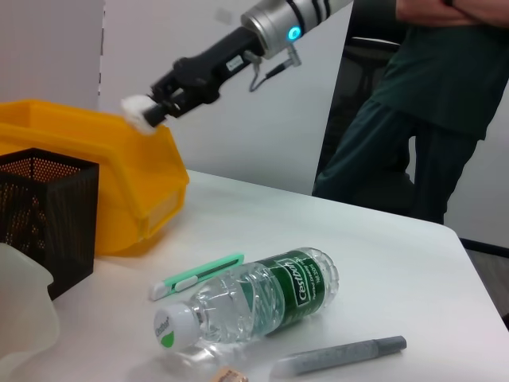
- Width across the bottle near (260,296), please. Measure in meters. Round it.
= 0.06
